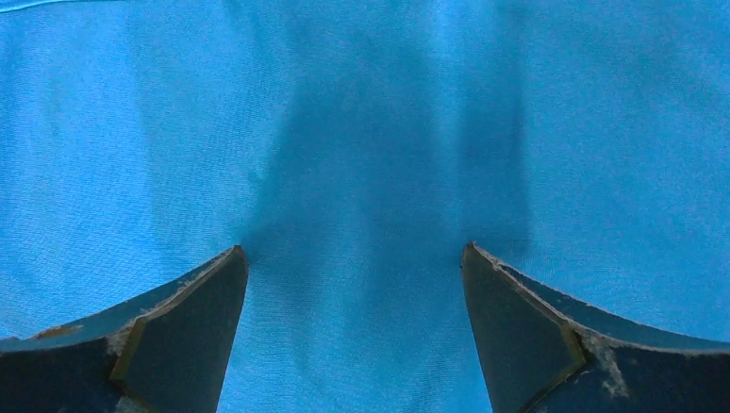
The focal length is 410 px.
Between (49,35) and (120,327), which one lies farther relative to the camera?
(49,35)

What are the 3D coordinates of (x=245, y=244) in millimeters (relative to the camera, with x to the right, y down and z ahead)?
(-46, 15, 155)

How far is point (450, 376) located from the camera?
163 mm

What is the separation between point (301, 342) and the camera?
0.530 ft

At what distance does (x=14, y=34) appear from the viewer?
0.144 metres

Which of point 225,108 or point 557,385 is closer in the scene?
point 557,385

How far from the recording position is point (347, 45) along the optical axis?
14.3cm

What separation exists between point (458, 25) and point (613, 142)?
6.9 centimetres

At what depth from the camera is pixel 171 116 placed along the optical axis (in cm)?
14.8

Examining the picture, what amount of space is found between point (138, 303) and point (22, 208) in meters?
0.104

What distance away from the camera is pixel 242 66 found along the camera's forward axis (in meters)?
0.145

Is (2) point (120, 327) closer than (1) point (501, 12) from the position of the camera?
Yes

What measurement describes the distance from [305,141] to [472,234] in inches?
2.80

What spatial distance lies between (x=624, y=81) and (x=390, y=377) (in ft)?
0.460

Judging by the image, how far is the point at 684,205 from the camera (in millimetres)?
150

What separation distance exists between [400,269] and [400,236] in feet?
0.042

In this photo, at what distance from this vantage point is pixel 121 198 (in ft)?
0.501

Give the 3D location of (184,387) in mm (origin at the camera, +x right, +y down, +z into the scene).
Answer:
(-43, 43, 95)

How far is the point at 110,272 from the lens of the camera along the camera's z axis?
15.7 centimetres

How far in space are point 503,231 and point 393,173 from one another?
0.046 meters

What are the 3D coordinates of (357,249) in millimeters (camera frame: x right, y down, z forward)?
(-3, 16, 155)
